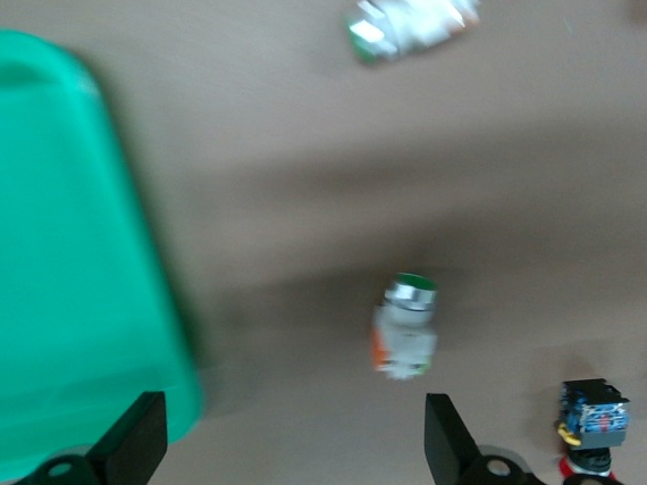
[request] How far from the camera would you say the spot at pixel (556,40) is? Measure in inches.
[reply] I'd estimate 10.0 inches.
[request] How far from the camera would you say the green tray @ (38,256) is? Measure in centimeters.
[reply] Estimated at 28.2 centimeters.
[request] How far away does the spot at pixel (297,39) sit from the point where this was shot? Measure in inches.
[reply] Maybe 9.8 inches.
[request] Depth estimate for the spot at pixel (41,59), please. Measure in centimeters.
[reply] About 22.4 centimeters.
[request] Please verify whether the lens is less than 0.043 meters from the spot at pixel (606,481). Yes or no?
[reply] No
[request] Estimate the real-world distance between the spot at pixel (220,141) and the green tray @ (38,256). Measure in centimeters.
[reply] About 14.1 centimeters.
